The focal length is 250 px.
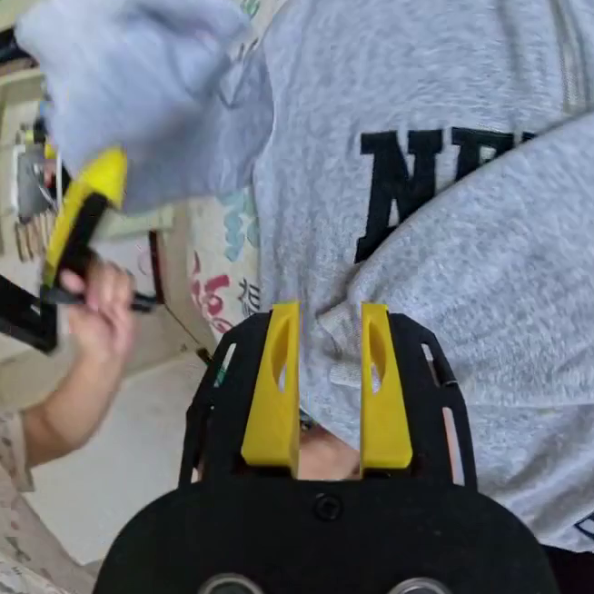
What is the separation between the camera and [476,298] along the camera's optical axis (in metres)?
0.20

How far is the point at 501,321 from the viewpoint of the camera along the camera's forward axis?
18.2cm

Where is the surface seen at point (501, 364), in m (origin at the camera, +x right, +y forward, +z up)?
(0.190, 0.184, -0.062)

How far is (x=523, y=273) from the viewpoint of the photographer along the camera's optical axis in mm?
158

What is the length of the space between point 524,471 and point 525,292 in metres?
0.21

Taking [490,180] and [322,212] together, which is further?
[322,212]

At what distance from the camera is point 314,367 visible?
0.38m

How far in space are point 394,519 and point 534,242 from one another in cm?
21.8

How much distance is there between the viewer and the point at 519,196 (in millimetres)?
143

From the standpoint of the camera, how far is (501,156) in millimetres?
144

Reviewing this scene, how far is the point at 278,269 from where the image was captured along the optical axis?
1.328ft

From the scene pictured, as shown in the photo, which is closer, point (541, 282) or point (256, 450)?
point (256, 450)

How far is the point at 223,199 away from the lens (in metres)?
0.49

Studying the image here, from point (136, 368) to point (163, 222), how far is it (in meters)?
1.41

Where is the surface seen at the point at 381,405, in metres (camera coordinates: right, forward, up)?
(0.025, 0.069, -0.032)

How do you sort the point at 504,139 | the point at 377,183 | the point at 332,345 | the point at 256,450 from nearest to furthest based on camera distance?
the point at 256,450, the point at 504,139, the point at 377,183, the point at 332,345

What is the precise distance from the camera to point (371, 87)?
21.7cm

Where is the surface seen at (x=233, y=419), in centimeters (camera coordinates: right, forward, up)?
(-2.0, 7.0, -3.5)

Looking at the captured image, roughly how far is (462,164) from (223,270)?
1.551ft

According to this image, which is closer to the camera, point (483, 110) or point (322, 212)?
point (483, 110)

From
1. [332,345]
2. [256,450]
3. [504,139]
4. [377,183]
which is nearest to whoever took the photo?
[256,450]

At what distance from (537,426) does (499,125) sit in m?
0.29

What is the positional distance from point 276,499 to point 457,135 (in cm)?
26.9
